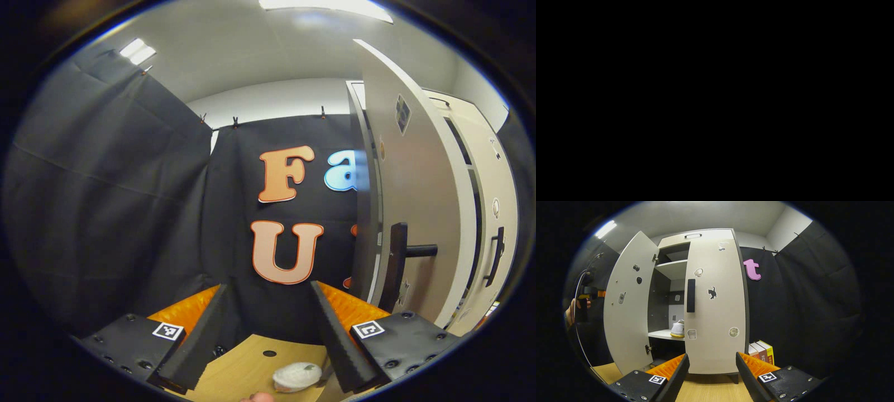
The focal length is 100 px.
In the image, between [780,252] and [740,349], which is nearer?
[740,349]

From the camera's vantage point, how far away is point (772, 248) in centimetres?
155.3

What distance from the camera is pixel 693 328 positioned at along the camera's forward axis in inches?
16.27

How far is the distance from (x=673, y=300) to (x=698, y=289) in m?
0.405

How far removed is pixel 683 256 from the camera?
68.8cm

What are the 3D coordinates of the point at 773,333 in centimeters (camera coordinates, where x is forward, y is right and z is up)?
(80.8, 57.1, -34.7)

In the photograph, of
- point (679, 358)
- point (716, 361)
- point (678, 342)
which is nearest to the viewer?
point (679, 358)

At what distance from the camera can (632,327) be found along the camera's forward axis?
0.338m

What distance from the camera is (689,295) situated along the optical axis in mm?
384

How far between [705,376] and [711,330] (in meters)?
0.397

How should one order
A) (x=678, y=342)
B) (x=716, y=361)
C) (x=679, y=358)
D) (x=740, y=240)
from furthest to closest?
(x=740, y=240), (x=678, y=342), (x=716, y=361), (x=679, y=358)

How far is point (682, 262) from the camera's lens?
1.703 ft

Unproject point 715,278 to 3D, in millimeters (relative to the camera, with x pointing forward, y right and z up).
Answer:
(454, 5, 119)

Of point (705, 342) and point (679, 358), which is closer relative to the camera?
point (679, 358)

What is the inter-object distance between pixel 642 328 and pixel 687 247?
25.21 inches

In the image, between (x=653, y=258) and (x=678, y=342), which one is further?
(x=678, y=342)

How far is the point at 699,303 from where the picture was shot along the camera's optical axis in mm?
433

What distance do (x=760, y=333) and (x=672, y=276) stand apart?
0.939 m

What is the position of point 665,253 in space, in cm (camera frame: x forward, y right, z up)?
(60.5, -36.2, 41.8)

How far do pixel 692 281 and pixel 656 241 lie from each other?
1.904 ft

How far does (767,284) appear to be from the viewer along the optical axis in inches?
36.17

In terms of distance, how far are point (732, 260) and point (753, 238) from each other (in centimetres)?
182.2

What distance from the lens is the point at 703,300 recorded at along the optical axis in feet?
1.428
